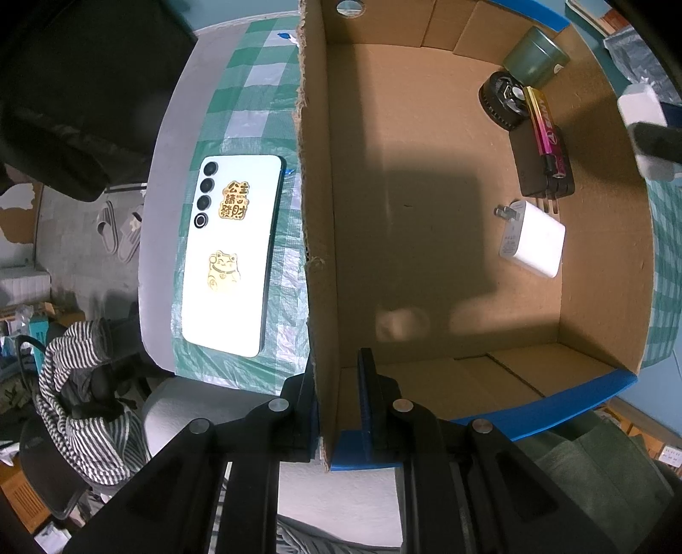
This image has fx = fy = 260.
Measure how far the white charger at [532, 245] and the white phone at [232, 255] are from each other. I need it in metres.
approx. 0.234 m

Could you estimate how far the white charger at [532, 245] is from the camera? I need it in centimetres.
approx. 15.8 cm

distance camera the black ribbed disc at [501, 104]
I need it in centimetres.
approx. 14.9 cm

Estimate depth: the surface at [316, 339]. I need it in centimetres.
approx. 8.9 cm

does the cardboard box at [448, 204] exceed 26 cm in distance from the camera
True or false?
false

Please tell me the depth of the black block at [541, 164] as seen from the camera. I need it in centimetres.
approx. 14.0 cm

